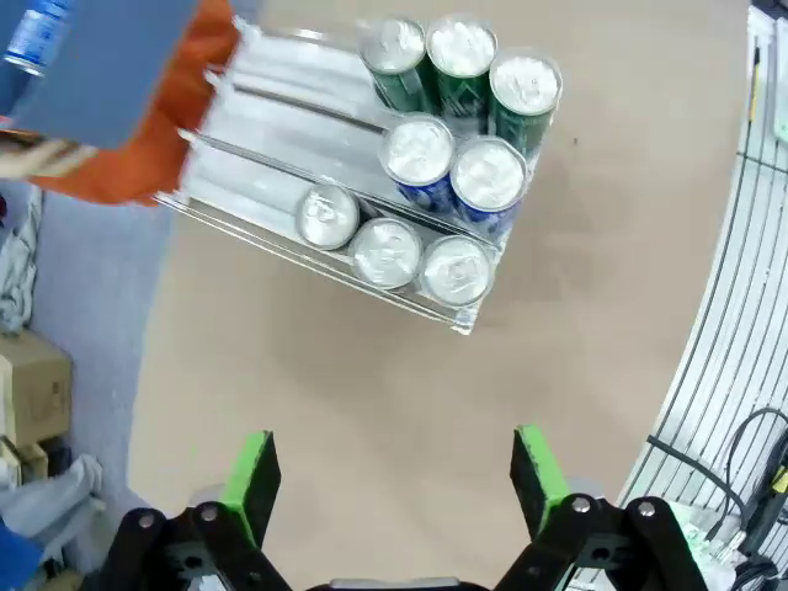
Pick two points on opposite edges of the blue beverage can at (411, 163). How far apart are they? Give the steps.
Real size ≈ 4.8 cm
Endpoints: (382, 163), (451, 163)
Size in the image = 451 − 382 = 69 px
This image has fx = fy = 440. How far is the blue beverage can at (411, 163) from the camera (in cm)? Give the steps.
Depth = focal length × real size ÷ size in the image = 440 × 4.8 ÷ 69 = 30.6 cm
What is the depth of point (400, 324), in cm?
45.1
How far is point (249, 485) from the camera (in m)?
0.11
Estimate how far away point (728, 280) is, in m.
0.50
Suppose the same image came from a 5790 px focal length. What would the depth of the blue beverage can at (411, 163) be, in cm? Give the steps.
Depth = focal length × real size ÷ size in the image = 5790 × 4.8 ÷ 69 = 402.8 cm
